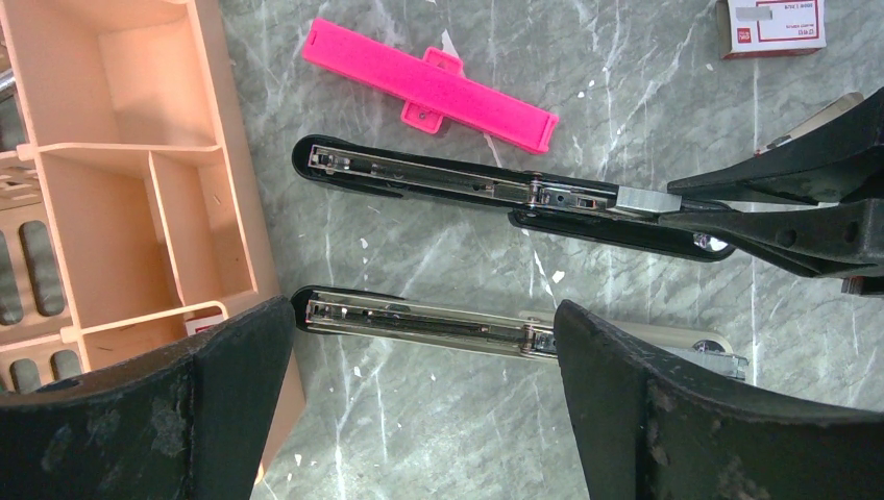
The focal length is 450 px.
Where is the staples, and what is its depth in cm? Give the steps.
Location: (646, 200)
Edge pixels: (617, 197), (681, 205)
Size in the image = √((681 − 617)² + (205 − 197)²) = 64 px
Physical size ≈ 3.7 cm
Distance = focal length × physical size / size in the image = 450 × 3.7 / 64 = 26.0 cm
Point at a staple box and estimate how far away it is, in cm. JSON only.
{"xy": [772, 26], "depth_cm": 29.6}
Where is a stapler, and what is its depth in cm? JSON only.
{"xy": [439, 179], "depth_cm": 26.7}
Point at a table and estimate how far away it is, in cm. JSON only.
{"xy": [417, 438], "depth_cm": 29.3}
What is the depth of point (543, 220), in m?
0.29
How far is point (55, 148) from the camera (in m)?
0.19
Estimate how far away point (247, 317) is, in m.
0.12
